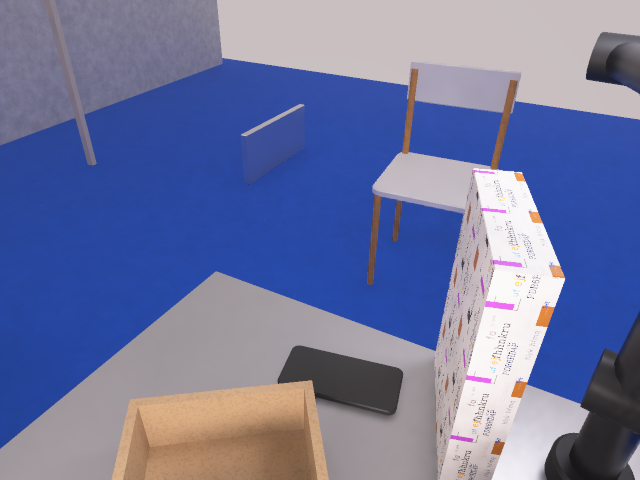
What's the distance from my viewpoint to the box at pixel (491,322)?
about 392 millimetres
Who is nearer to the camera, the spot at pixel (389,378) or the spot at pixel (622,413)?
the spot at pixel (622,413)
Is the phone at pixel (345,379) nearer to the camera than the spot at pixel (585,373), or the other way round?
the phone at pixel (345,379)
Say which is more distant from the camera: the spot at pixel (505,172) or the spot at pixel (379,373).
the spot at pixel (379,373)
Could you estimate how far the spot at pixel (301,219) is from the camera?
about 2530 millimetres
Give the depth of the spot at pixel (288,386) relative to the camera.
about 540 millimetres
